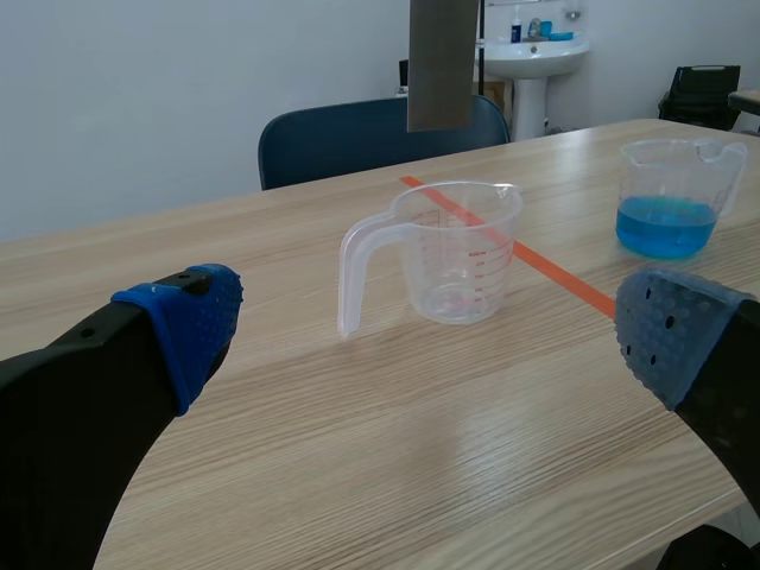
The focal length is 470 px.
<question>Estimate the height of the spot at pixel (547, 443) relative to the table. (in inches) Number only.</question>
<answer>0.0</answer>
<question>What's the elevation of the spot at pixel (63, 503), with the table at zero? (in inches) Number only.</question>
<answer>6.1</answer>
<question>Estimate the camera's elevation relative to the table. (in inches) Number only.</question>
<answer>8.3</answer>
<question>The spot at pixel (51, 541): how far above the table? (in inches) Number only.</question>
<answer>6.0</answer>
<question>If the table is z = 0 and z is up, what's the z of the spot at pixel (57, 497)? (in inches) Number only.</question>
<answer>6.2</answer>
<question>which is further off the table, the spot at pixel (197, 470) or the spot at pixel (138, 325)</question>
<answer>spot at pixel (138, 325)</answer>
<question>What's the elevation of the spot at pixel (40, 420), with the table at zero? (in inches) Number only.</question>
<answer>6.6</answer>
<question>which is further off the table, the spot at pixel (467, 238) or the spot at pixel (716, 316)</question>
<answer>spot at pixel (716, 316)</answer>
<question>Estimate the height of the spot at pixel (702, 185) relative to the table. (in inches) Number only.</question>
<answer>2.7</answer>
